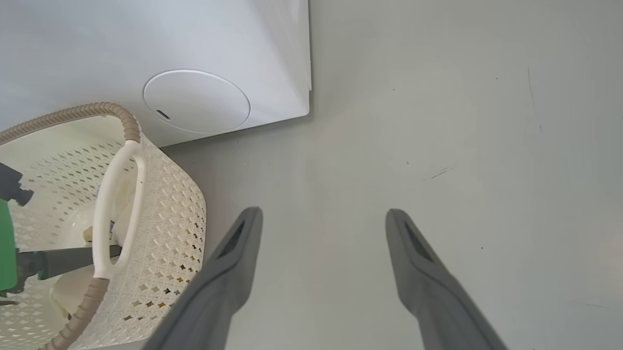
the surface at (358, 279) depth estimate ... 11.2 in.
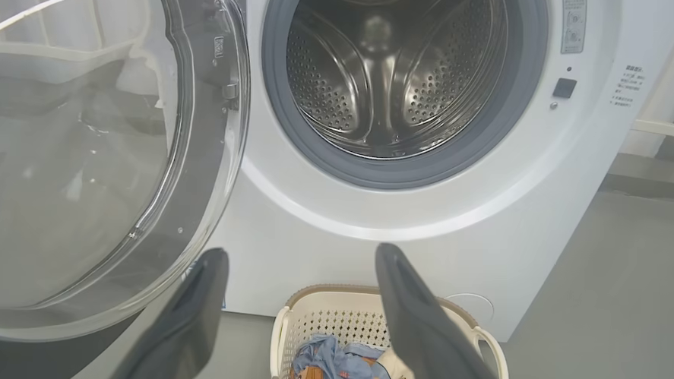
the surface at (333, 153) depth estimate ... 20.3 in.
